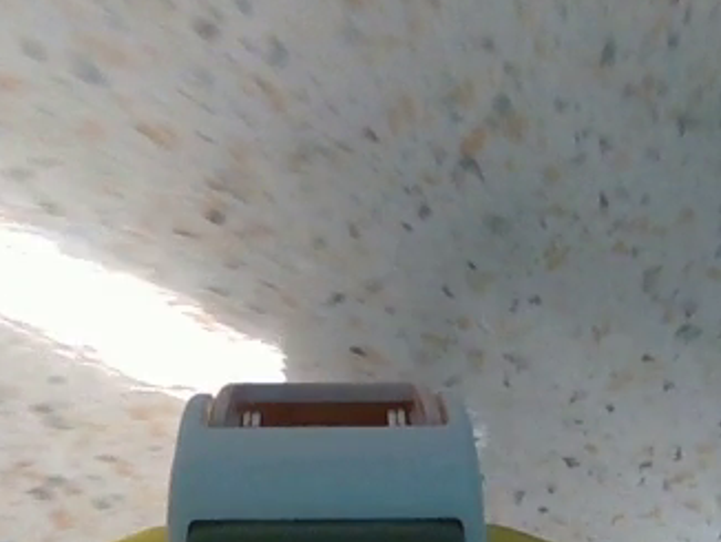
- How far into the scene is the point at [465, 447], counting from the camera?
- Approx. 0.08 m.
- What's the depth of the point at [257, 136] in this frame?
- Approx. 0.12 m.
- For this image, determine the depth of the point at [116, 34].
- Approx. 0.12 m.
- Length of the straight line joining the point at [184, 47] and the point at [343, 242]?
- Approx. 0.04 m.
